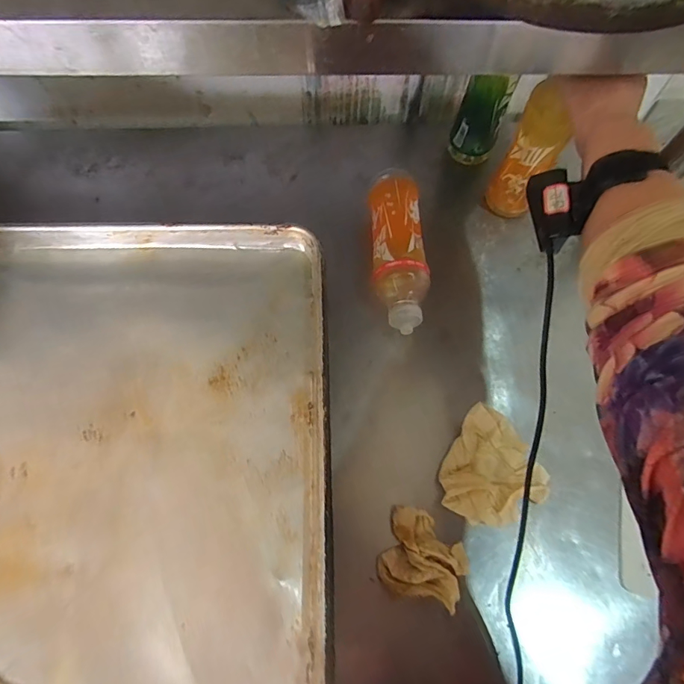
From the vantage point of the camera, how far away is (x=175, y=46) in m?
0.323

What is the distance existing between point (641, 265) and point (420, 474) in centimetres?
30.3

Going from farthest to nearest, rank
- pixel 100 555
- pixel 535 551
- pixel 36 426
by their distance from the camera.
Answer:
pixel 535 551
pixel 36 426
pixel 100 555

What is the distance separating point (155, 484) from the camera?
1.223 feet

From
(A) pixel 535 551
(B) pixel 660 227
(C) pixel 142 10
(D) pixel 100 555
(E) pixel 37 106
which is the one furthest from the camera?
(E) pixel 37 106

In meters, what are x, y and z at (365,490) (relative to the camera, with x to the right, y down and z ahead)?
(0.026, 0.162, 0.460)

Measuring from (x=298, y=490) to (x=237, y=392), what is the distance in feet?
0.364

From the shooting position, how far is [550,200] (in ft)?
1.203

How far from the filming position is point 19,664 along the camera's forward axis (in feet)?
1.049

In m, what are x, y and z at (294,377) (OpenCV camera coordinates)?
(-0.047, 0.035, 0.418)

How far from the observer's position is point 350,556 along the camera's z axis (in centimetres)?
44.0

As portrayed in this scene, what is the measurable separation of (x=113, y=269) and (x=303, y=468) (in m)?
0.306

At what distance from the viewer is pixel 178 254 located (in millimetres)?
477

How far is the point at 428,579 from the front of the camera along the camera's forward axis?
1.330 ft

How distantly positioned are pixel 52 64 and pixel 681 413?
49.8 cm

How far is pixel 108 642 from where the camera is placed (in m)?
0.327

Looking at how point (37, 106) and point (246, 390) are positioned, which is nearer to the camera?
point (246, 390)

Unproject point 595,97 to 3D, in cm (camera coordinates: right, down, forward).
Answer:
(23.1, -22.3, 38.3)

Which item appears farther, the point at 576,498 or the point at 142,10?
the point at 576,498

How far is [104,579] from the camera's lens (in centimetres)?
34.4

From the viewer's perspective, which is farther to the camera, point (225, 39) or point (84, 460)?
point (84, 460)

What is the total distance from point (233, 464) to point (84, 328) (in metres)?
0.222

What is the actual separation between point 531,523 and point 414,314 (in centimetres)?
26.2
